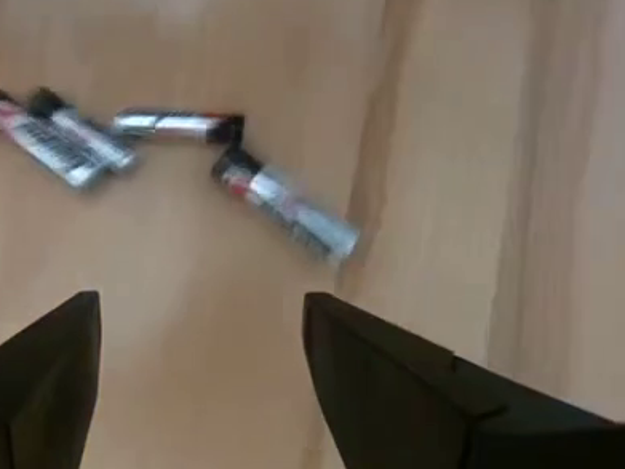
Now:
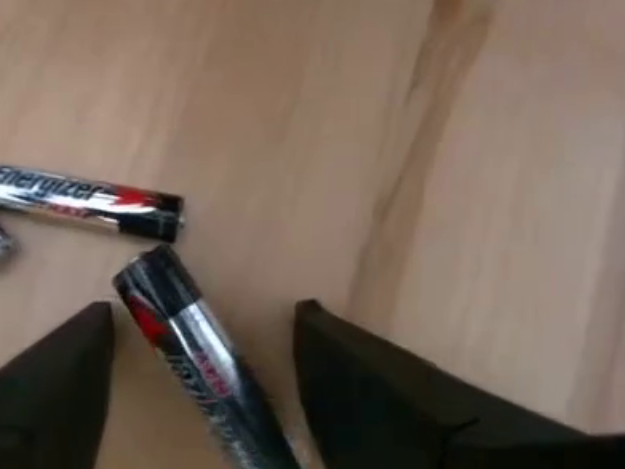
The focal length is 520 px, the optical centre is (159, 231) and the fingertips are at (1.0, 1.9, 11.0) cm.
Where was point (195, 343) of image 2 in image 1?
[270, 191]
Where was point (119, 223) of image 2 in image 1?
[206, 134]
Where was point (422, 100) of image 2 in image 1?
[388, 41]
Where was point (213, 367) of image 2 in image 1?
[284, 201]
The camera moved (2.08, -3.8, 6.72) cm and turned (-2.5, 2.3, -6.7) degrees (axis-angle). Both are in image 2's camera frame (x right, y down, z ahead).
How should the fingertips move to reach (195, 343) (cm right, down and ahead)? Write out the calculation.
Match in image 1: (270, 191)
Lens distortion: small
Without the rotation = (270, 191) rotated by (2.5, -2.3, 6.7) degrees = (254, 181)
Parallax in y = 181 - 343 = -162 px
Pixels from centre = 181 - 231 = -50 px
Depth = (focal length * move down - pixels from centre * move ahead) / parallax = (520 * (-3.8) - (-50) * 6.72) / (-162) = (-1976 - (-336)) / (-162) = -1640 / (-162) = 10.1 cm
Right of the camera = (x - centre x) * depth / focal length = (195 - 159) * 10.1 / 520 = 0.7 cm
Down from the camera = (y - centre y) * depth / focal length = (343 - 231) * 10.1 / 520 = 2.2 cm
From the fingertips = (right, down, depth) - fingertips = (0.7, 2.2, 10.1) - (1.0, 1.9, 11.0) = (-0.3, 0.3, -0.9) cm
Is that point where the fingertips would close? yes
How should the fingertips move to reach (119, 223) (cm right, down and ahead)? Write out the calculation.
Match in image 1: (206, 134)
Lens distortion: small
Without the rotation = (206, 134) rotated by (2.5, -2.3, 6.7) degrees = (198, 116)
Parallax in y = 116 - 223 = -107 px
Pixels from centre = 116 - 231 = -115 px
Depth = (focal length * move down - pixels from centre * move ahead) / parallax = (520 * (-3.8) - (-115) * 6.72) / (-107) = (-1976 - (-772.8)) / (-107) = -1203.2 / (-107) = 11.2 cm
Right of the camera = (x - centre x) * depth / focal length = (119 - 159) * 11.2 / 520 = -0.9 cm
Down from the camera = (y - centre y) * depth / focal length = (223 - 231) * 11.2 / 520 = -0.2 cm
From the fingertips = (right, down, depth) - fingertips = (-0.9, -0.2, 11.2) - (1.0, 1.9, 11.0) = (-1.9, -2.1, 0.2) cm
Is that point where the fingertips would close? no
